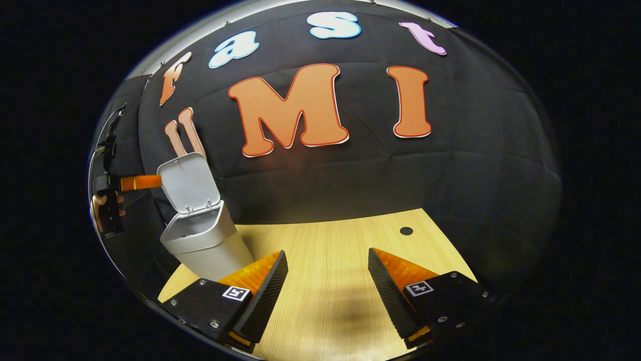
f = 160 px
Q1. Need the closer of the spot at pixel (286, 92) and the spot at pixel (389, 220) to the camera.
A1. spot at pixel (286, 92)

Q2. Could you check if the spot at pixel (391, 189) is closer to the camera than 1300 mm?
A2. yes

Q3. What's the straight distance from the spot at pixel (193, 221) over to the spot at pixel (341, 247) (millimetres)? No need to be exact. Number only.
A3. 532

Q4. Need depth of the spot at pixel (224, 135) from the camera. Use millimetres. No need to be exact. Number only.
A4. 470

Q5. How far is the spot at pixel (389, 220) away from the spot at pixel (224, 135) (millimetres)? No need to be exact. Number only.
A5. 720

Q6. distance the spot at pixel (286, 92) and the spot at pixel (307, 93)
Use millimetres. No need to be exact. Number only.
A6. 62

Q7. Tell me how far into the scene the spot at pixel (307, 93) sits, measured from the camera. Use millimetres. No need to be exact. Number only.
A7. 402

